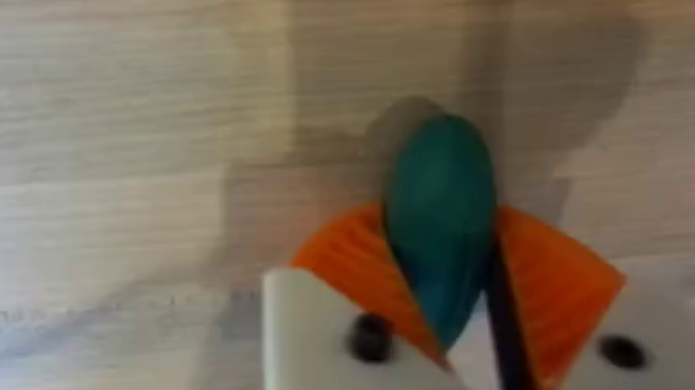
What is the true 3D distance from pixel (564, 212) to pixel (562, 147) in millimeters?

approximately 26 millimeters

From the camera, how far is pixel (381, 52) in millimeters?

approximately 173 millimeters

Work out how far pixel (564, 212) is from the camera's viewpoint. In millimeters, please.

approximately 217 millimeters

If I'm looking through this camera, how far away is pixel (108, 197) in millimeters?

approximately 174 millimeters

How much is the distance from pixel (182, 111) to pixel (507, 79) in millimeters?

approximately 95 millimeters

Along the viewing direction, how far away is pixel (562, 147) in millimeters?

approximately 204 millimeters

Depth reading at pixel (507, 79) in millimeters?

approximately 187 millimeters

